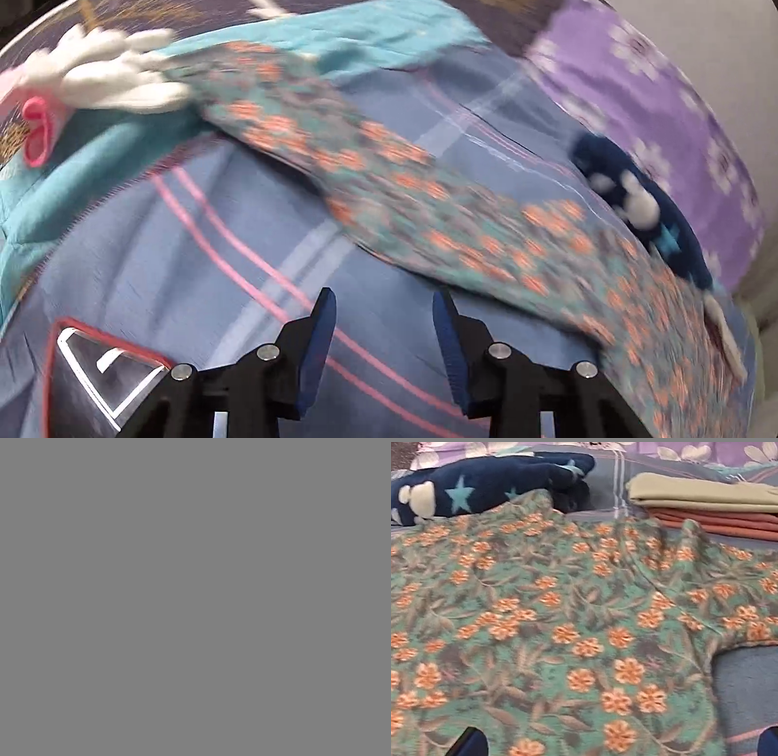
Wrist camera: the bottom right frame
Prompt: Can you tell how far the teal long-sleeved shirt at pixel (535, 643) is from the camera?
Response: 22.7 cm or so.

Prompt: The crumpled navy star-print garment at pixel (481, 493) — depth?
Response: I'd estimate 43.1 cm.

Prompt: Distance from the crumpled navy star-print garment at pixel (481, 493) to the teal long-sleeved shirt at pixel (535, 643)?
Response: Somewhere around 29.3 cm.

Prompt: Depth estimate for the spot at pixel (680, 583), please.
Response: Maybe 26.1 cm.

Prompt: I need to know: is the spot at pixel (477, 616) nearer the camera than the spot at pixel (764, 511) is? Yes or no?
Response: yes

Prompt: How far away does the spot at pixel (581, 508) sit from the point where this was shot?
Response: Maybe 52.0 cm.

Prompt: From where this photo was taken, how far away is the spot at pixel (657, 614)?
Response: Somewhere near 23.7 cm.

Prompt: Tell me: the spot at pixel (398, 543) or the spot at pixel (539, 643), which is nearer the camera?
Response: That would be the spot at pixel (539, 643).

